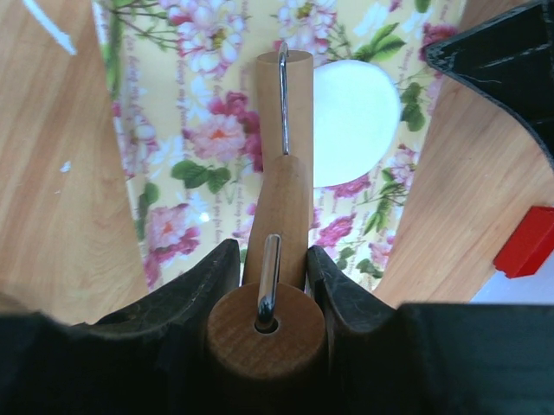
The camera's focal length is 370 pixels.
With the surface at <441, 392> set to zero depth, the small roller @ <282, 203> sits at 12.0 centimetres.
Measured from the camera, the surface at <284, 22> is 19.9 centimetres away.
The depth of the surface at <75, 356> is 3.9 centimetres.
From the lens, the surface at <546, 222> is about 45.5 centimetres away.
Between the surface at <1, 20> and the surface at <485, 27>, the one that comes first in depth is the surface at <1, 20>.
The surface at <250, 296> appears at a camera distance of 9.2 centimetres.
